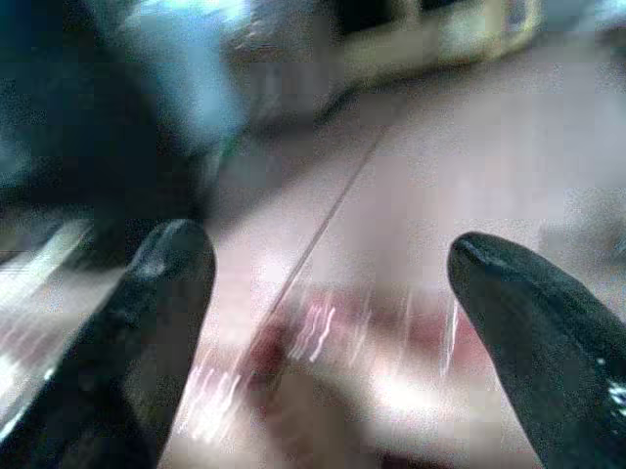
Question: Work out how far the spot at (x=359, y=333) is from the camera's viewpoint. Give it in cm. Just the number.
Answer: 18.0

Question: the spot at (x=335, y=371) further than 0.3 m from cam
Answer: No.

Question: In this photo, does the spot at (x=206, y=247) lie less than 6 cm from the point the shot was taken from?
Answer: No.

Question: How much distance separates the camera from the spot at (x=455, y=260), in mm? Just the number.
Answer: 98

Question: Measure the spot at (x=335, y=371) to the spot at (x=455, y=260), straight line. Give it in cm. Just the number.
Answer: 10.1

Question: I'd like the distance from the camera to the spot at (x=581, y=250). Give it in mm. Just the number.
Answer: 180

